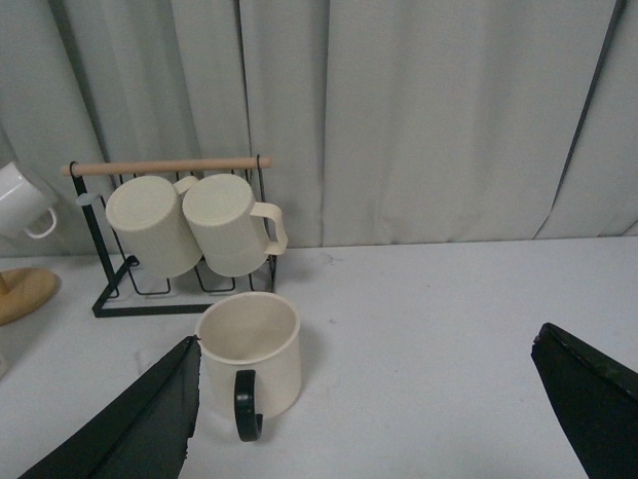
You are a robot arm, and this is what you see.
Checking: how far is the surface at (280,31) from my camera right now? Estimated at 0.457 metres.
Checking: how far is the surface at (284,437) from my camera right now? Estimated at 0.364 metres.
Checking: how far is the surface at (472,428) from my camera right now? Estimated at 0.367 metres.
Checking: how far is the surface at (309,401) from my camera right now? Estimated at 0.398 metres.
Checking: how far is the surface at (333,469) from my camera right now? Estimated at 0.336 metres.
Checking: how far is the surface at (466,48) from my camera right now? Estimated at 0.478 metres.
